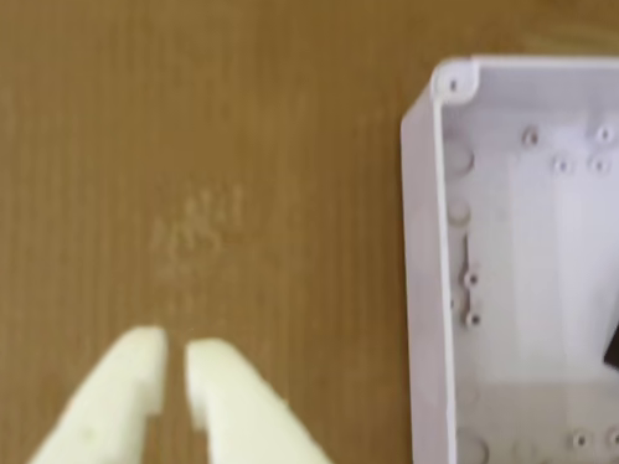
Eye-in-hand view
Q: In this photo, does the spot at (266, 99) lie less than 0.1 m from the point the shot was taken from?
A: No
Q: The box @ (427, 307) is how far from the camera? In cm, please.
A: 23.1 cm
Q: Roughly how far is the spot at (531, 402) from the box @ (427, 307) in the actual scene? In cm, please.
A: 4.2 cm
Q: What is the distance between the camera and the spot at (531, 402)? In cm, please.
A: 25.2 cm
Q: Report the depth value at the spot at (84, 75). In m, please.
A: 0.281 m
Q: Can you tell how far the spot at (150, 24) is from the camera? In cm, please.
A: 28.7 cm
